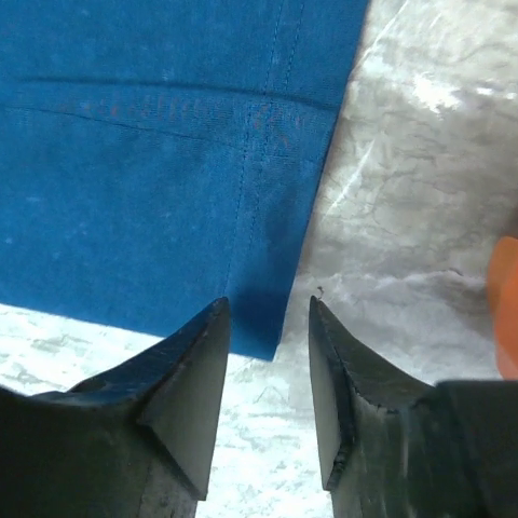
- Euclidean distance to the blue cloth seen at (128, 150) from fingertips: 0.073m
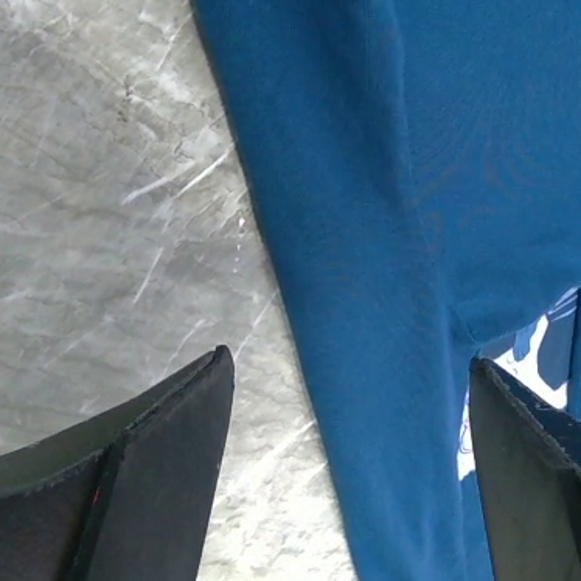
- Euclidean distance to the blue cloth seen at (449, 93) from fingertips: 0.122m
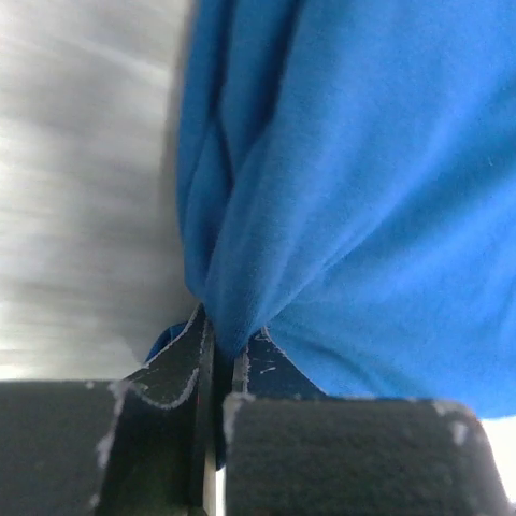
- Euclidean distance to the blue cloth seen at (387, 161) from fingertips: 0.077m
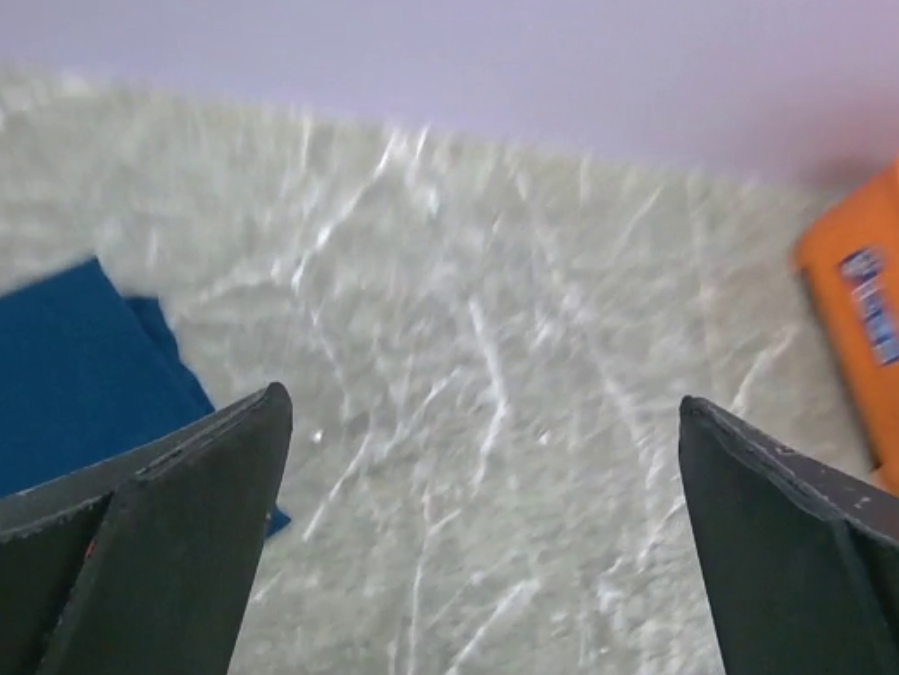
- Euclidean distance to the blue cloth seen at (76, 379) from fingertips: 0.347m
